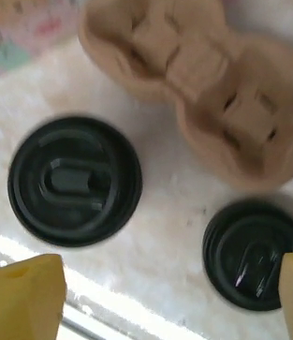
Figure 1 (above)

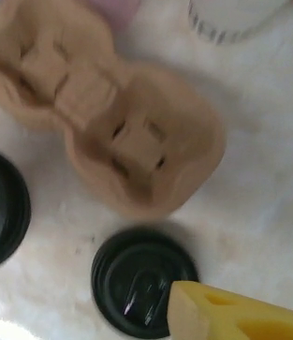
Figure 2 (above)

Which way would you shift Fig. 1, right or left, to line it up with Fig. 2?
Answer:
Left.
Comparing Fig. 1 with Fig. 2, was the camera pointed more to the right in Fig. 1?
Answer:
No.
